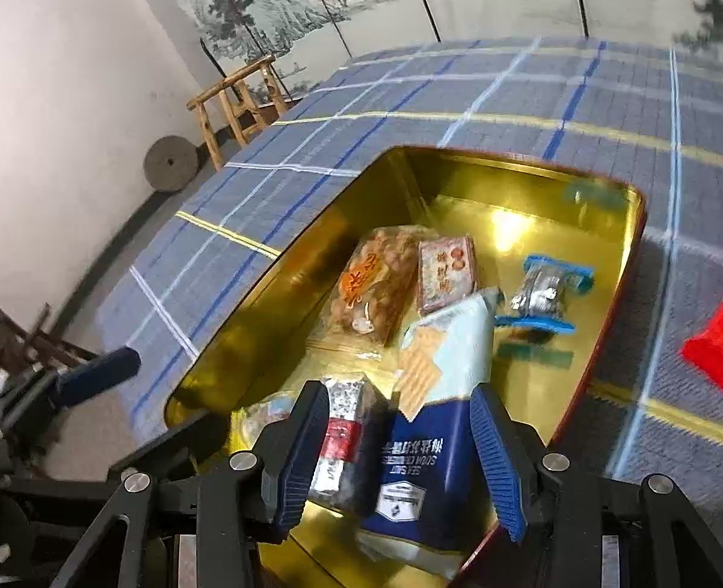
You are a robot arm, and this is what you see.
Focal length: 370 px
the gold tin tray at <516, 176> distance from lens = 8 inches.
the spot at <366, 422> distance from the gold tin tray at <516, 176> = 6 inches.
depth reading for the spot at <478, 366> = 6 inches.
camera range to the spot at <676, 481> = 4 inches.
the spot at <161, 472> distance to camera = 4 inches.
